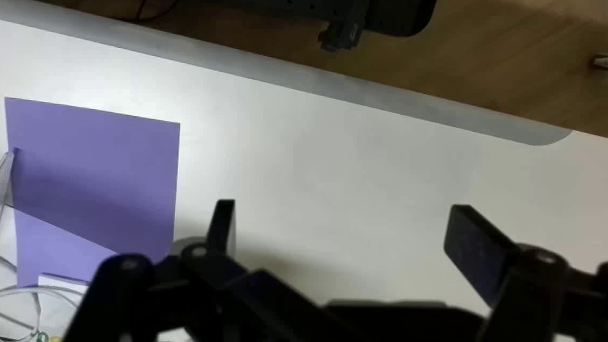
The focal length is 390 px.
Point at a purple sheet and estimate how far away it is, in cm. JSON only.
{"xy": [94, 168], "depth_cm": 61.0}
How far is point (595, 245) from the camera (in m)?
0.637
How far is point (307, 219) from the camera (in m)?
0.630
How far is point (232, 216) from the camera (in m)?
0.145
